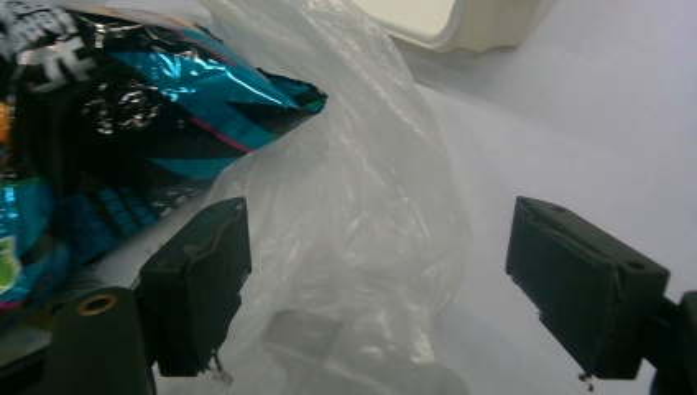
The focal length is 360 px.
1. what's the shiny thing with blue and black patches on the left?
it's a shiny printed wrapper or packet, like a snack bag.
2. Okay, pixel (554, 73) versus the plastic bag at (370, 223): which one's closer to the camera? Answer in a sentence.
Between pixel (554, 73) and the plastic bag at (370, 223), the one that comes first in depth is the plastic bag at (370, 223).
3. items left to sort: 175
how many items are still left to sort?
175 items
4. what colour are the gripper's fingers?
the gripper's fingers are black.
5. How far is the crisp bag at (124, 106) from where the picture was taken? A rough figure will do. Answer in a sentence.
The z-distance from the camera to the crisp bag at (124, 106) is 5 in.
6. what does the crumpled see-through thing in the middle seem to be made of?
it looks like it's made of thin plastic.
